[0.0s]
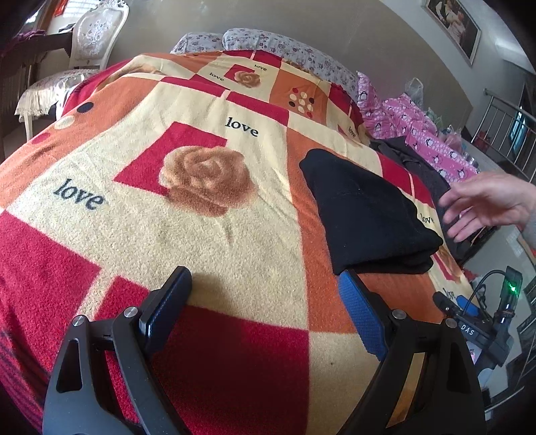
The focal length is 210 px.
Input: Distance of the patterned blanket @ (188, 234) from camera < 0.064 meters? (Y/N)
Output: N
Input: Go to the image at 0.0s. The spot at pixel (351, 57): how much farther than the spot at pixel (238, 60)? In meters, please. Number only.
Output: 0.330
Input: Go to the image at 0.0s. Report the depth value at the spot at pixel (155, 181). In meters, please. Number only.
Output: 0.166
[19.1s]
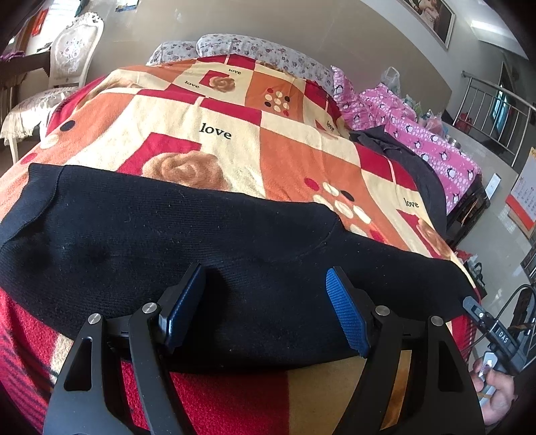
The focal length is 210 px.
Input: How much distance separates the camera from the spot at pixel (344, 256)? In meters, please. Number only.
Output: 0.157
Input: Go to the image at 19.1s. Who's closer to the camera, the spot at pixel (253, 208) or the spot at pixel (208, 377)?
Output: spot at pixel (208, 377)
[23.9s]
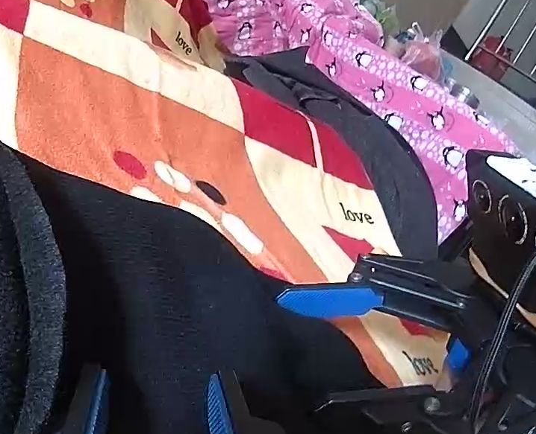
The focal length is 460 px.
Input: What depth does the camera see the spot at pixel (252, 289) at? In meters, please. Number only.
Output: 0.187
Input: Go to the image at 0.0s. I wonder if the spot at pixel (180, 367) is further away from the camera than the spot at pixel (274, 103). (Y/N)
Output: N
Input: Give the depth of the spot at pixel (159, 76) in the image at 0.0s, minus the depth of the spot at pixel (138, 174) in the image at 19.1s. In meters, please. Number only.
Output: 0.112
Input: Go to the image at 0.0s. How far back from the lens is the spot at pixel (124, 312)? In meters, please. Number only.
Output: 0.066
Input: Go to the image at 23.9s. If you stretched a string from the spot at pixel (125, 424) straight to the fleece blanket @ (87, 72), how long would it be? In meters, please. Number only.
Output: 0.325
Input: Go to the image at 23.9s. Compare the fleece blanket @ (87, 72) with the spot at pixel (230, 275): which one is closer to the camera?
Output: spot at pixel (230, 275)
